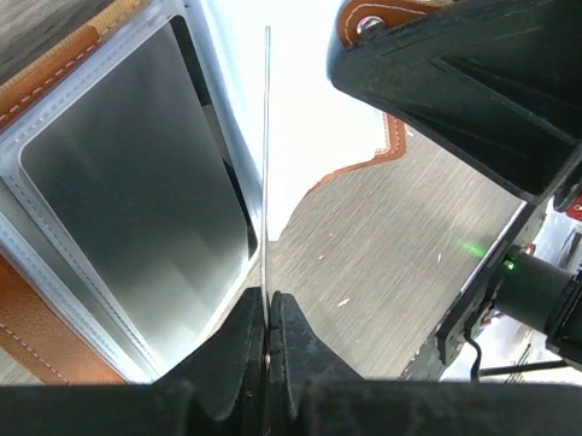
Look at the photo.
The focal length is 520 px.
Camera-to-point at <507, 252> range? Use cm.
From where the picture was taken, the point at <507, 252> is about 49.2 cm away.
Checking: how far is the point at <319, 52> from my camera right now? Use cm.
Seen from the camera, the point at <319, 52> lies at a depth of 17.1 cm.
Along the viewing direction, how far away is the point at <563, 317>? Use cm.
The distance from the camera to the point at <563, 317> is 44.7 cm.
